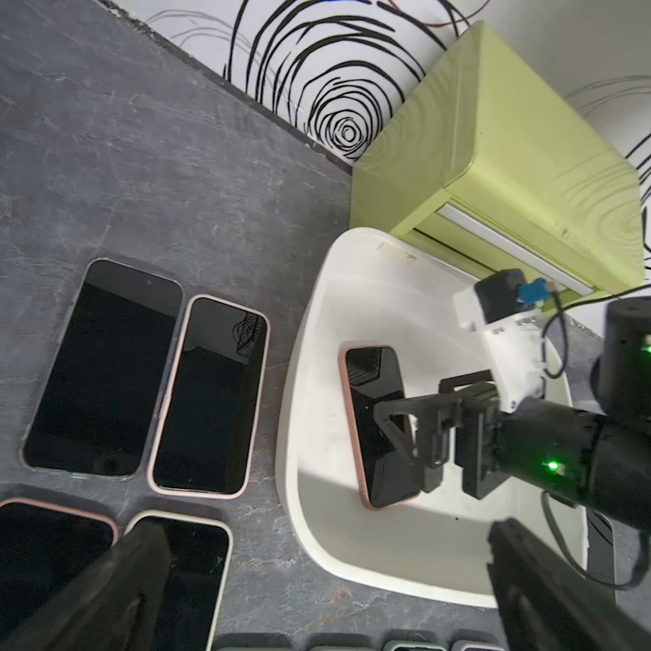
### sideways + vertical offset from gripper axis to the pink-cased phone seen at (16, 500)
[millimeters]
Left 191 millimetres and down 102 millimetres.

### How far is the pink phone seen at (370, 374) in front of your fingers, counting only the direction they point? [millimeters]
260 millimetres.

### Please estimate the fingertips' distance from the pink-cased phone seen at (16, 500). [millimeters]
236 millimetres.

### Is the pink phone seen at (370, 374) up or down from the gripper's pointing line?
Down.

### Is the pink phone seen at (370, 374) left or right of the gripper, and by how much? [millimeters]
Right 48 millimetres.

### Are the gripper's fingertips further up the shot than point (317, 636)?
Yes.

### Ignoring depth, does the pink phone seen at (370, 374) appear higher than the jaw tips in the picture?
Yes.

